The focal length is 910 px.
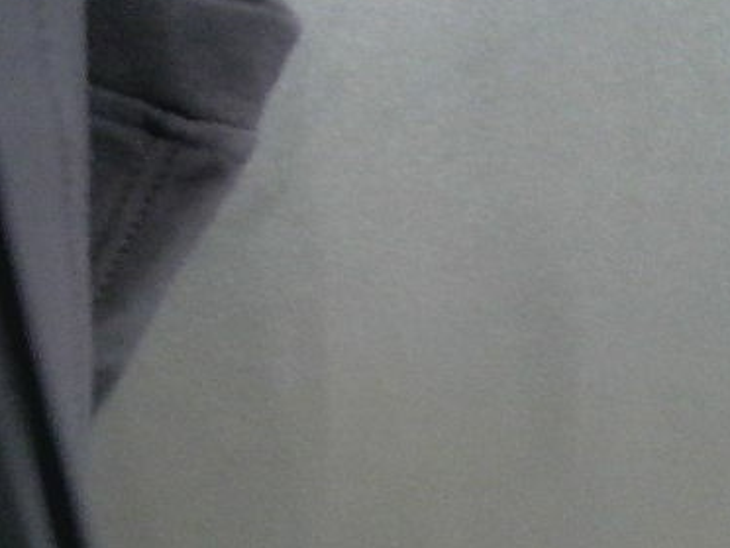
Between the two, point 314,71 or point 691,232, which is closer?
point 314,71

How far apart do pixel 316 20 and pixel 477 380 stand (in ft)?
0.225

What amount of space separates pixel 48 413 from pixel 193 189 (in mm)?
44

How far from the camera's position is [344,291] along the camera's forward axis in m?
0.157

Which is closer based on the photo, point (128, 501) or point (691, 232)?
point (128, 501)

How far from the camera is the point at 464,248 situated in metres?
0.163

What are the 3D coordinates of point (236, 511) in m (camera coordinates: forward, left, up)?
(0.152, 0.022, -0.040)

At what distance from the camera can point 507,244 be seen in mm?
165

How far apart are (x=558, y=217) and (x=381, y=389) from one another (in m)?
0.045

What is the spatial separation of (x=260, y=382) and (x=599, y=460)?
0.067 metres

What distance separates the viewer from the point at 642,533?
0.574 ft

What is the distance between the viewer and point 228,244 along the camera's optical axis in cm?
15.1

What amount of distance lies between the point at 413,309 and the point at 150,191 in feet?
0.163

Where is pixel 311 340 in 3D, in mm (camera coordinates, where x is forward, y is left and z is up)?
(155, 9, -11)

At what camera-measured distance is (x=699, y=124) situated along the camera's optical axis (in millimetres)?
176

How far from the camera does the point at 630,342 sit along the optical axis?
0.173 meters

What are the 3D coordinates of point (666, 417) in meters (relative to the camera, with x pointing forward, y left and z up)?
(0.176, -0.057, -0.027)

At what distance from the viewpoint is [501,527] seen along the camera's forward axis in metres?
0.166

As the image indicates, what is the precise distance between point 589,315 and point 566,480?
0.031 meters

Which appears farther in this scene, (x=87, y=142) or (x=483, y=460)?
(x=483, y=460)

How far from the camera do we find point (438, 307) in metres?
0.162
